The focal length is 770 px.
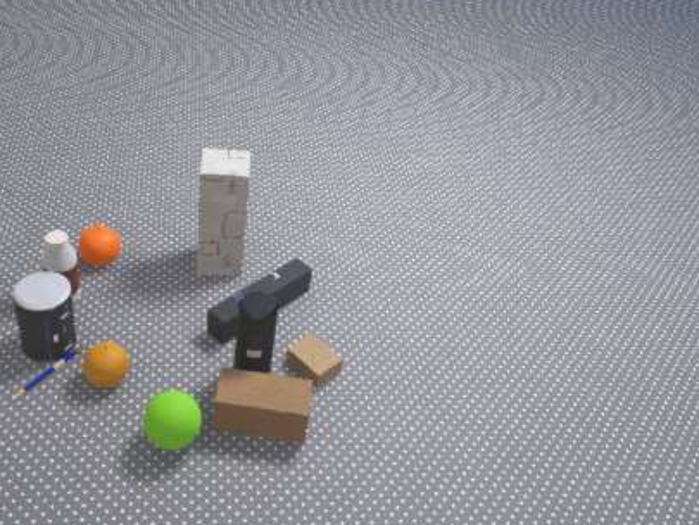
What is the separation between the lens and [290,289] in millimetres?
1190

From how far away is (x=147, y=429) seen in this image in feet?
3.10

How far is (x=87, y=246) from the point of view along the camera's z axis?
1.17 m

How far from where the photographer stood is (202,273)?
1229 millimetres

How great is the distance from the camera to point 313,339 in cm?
112.5

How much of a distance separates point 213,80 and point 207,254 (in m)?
0.66

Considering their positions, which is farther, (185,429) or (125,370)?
(125,370)

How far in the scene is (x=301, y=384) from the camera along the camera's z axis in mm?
1017

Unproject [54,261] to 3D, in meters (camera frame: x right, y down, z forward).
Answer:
(-0.424, -0.001, 1.080)

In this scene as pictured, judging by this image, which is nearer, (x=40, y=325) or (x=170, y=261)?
(x=40, y=325)

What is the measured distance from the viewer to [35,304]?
979 millimetres

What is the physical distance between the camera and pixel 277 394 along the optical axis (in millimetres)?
998

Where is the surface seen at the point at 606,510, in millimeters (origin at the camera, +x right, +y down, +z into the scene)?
(326, 315, 1017)

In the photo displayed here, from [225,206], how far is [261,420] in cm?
33.3

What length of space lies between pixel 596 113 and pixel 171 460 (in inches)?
53.30

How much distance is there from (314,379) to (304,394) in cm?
8.1
